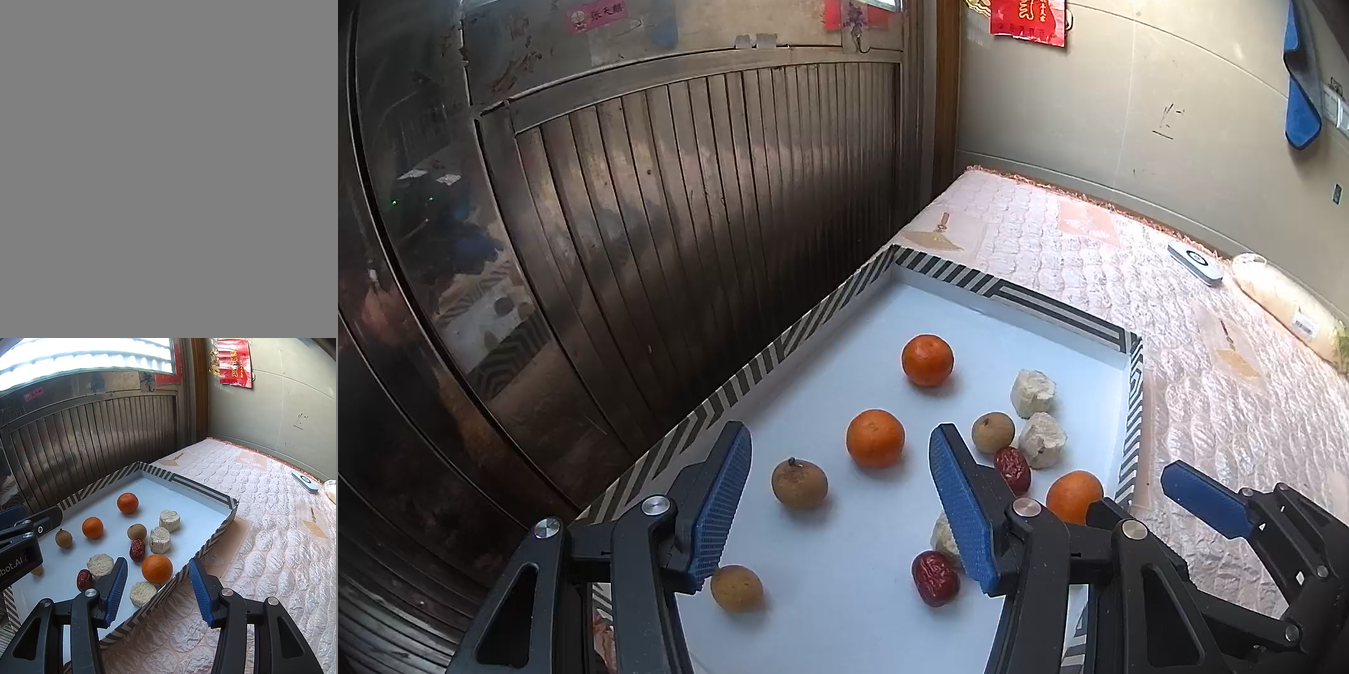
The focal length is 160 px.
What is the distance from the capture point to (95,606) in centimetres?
6.2

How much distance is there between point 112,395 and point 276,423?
0.681 meters

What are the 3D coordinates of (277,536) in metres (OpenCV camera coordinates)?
(0.176, 0.044, 0.209)

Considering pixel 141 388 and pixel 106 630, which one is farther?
pixel 141 388

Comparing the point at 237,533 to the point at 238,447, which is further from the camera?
the point at 238,447

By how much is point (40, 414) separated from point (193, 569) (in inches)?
15.41

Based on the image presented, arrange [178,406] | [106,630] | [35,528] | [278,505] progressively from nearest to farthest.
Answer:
1. [35,528]
2. [106,630]
3. [278,505]
4. [178,406]

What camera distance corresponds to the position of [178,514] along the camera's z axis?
0.225 meters

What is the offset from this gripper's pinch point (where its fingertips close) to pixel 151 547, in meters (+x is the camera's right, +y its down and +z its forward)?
(-0.011, 0.001, 0.064)

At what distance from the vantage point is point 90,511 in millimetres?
259

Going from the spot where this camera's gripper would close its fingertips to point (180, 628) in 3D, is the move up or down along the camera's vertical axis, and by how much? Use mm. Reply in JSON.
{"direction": "down", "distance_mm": 67}

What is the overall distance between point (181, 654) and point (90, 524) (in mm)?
193

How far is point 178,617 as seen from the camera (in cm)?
13.0

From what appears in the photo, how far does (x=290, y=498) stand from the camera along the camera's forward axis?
29.2 cm

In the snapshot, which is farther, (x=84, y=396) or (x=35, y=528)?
(x=84, y=396)

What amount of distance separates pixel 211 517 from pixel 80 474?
1.114 feet

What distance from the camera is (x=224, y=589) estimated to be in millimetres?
75

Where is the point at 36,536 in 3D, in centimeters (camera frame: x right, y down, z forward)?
(-7.1, 1.5, 6.4)

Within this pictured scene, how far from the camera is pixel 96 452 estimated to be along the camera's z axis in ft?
1.279

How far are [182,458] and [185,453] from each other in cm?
4.3

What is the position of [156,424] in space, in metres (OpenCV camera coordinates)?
(-0.038, -0.303, 0.538)

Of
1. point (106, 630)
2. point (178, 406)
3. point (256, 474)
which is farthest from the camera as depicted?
point (178, 406)

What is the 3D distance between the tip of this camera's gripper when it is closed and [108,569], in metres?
0.065

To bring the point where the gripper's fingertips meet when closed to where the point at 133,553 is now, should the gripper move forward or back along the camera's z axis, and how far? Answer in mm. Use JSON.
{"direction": "forward", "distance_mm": 53}

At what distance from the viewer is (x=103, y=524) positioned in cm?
21.5

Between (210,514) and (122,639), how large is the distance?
21.0 centimetres

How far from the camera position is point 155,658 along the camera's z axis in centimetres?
9.5
